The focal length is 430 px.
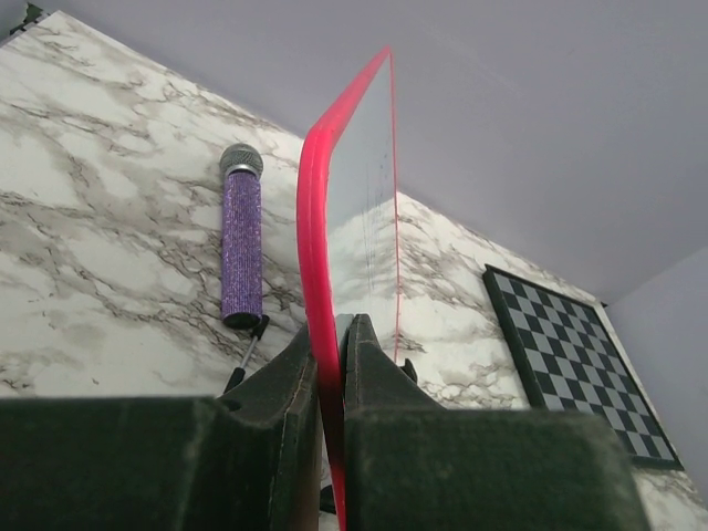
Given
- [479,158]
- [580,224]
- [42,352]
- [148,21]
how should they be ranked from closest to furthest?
[42,352]
[148,21]
[479,158]
[580,224]

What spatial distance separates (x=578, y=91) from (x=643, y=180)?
23.7 centimetres

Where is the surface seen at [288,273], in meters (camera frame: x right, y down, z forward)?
(-0.078, 0.003, 0.489)

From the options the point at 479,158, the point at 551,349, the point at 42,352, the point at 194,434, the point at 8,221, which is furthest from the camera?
the point at 479,158

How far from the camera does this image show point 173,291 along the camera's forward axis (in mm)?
395

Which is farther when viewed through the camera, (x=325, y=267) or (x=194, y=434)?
(x=325, y=267)

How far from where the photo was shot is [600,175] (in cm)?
75.2

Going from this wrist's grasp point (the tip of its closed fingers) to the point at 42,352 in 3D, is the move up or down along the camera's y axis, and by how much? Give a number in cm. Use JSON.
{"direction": "down", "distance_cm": 4.0}

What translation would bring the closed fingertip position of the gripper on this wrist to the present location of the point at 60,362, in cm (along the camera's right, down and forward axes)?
(-20.8, 4.7, 16.1)

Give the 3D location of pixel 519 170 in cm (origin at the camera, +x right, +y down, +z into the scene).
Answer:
(28.0, -17.2, 74.5)

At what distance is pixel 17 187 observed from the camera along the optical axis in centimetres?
37.2

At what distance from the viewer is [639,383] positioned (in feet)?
2.805

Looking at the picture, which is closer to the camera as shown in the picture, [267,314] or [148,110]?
[267,314]

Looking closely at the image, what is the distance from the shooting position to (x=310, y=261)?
0.092 m

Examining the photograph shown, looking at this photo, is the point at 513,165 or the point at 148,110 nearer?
the point at 148,110

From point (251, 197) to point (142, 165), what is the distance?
12.3 centimetres

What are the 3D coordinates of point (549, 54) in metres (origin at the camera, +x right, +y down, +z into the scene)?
(0.272, -0.306, 0.607)

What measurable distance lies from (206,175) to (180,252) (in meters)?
0.130

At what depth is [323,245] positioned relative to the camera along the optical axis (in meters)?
0.092

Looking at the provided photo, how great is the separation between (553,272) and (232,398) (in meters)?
0.957

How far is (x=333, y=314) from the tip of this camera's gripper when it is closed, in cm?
5.1

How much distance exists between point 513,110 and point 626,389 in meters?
0.505

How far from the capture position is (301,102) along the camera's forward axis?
0.655m

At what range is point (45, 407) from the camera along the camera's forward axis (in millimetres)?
34

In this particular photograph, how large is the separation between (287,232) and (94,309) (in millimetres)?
236

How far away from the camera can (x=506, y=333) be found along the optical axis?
25.89 inches

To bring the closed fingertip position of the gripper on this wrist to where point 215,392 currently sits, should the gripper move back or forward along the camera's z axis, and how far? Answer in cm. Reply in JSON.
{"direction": "forward", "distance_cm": 21.1}
